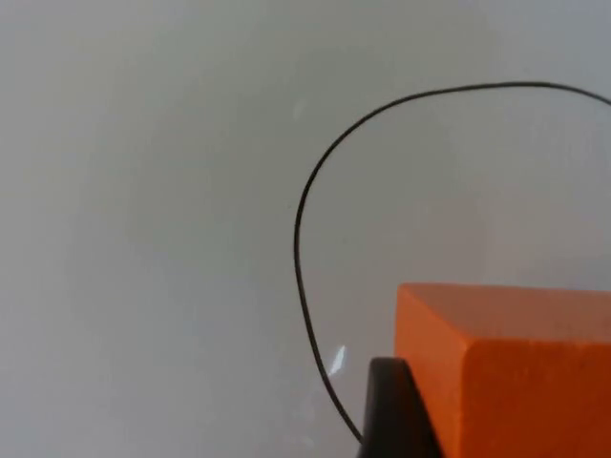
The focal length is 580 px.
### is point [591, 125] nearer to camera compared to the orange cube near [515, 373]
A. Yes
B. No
B. No

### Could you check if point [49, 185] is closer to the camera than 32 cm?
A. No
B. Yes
B. Yes

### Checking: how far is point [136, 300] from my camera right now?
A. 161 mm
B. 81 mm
A. 161 mm

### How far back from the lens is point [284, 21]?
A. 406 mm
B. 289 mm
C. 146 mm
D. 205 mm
C. 146 mm

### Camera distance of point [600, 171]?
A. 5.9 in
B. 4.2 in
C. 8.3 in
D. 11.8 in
A. 5.9 in

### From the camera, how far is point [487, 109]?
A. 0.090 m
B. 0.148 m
B. 0.148 m

